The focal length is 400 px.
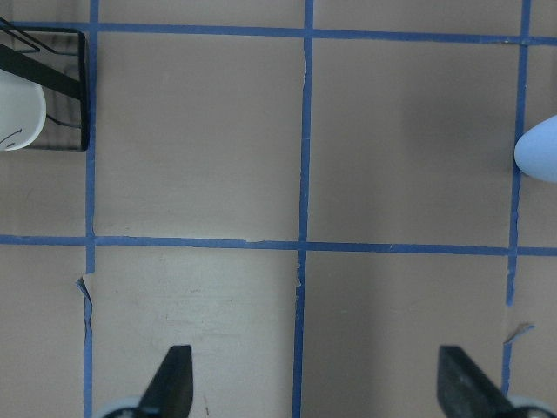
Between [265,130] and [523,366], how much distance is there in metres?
0.41

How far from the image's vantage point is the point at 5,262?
18.16 inches

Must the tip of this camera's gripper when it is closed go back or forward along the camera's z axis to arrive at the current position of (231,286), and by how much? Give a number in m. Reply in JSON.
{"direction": "forward", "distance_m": 0.303}

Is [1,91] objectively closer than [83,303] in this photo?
Yes

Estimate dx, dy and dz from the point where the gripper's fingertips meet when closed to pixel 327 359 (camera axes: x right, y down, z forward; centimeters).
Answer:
(4.2, 11.5, 30.7)

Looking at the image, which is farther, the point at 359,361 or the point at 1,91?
the point at 359,361

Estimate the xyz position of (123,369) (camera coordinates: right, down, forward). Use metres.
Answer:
(-0.183, 0.184, 0.467)

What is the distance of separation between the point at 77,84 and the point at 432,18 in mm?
398

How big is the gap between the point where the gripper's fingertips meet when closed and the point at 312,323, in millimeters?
315

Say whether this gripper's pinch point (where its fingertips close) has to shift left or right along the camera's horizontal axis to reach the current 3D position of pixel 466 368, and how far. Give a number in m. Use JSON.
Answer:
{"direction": "right", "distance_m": 0.046}

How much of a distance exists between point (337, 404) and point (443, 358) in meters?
0.37

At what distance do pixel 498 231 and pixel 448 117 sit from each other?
141 mm

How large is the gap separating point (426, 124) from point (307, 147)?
0.14 meters

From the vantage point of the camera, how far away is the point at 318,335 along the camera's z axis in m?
0.47

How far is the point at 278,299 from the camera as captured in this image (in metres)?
0.46

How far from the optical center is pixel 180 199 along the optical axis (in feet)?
1.51

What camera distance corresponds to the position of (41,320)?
464mm

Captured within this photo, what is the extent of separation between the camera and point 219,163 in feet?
1.50

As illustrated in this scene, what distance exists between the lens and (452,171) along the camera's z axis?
0.46m

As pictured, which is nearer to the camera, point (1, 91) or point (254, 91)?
point (1, 91)

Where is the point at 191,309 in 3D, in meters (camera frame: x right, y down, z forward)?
(-0.102, 0.114, 0.464)

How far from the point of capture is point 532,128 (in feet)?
1.43

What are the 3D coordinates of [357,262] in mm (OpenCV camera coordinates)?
(88, 60, 463)

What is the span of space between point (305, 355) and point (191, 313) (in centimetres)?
14.0

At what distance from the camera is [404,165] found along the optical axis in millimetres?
458
